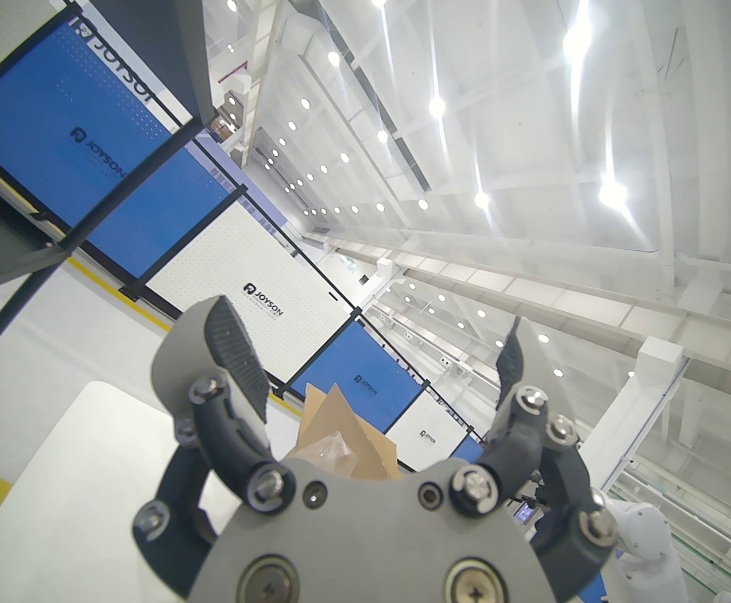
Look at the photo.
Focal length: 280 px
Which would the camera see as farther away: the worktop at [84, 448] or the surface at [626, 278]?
The farther one is the surface at [626, 278].

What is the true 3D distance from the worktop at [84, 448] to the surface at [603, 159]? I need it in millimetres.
Approximately 8034 mm.

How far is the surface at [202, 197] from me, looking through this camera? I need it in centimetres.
205 cm or so.

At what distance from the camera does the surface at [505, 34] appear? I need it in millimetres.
4919 mm from the camera.

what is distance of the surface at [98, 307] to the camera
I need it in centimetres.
Looks like 162 cm.

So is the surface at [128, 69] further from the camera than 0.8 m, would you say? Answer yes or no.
Yes.

